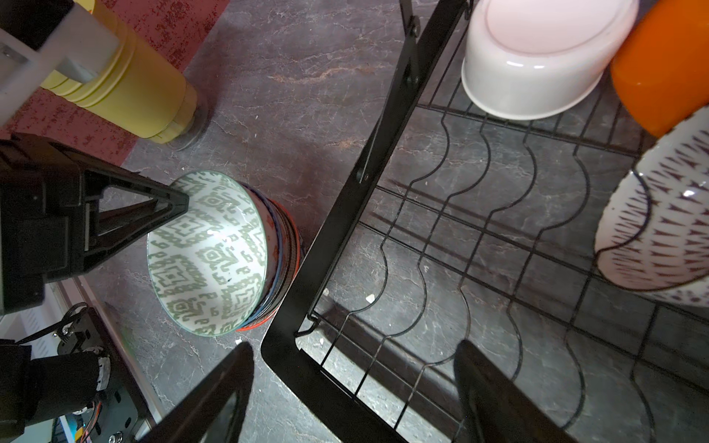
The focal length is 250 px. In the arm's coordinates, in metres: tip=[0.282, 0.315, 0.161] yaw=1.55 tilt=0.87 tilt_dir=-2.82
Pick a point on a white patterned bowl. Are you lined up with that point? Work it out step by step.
White patterned bowl: pixel (208, 251)
Going straight down, the gripper lands at: (408, 329)
Gap right in the image: about -0.170 m
Gap up in the image: about 0.065 m
Image right, in the arm's axes = (cos(yaw), sin(yaw)) = (cos(1.55), sin(1.55)) = (0.021, 1.000)
Image up, in the arm's axes = (-sin(yaw), cos(yaw)) = (-1.000, 0.021)
Move = gap right * image right + gap up * image up = -0.170 * (0.021, 1.000) + 0.065 * (-1.000, 0.021) = (-0.069, -0.169) m
Goal = tip + move = (0.282, 0.315) + (-0.069, -0.169) = (0.213, 0.146) m
Length of the move = sqrt((-0.069)^2 + (-0.169)^2) = 0.183 m
Lined up (within 0.02 m)? 0.183 >= 0.02, so no
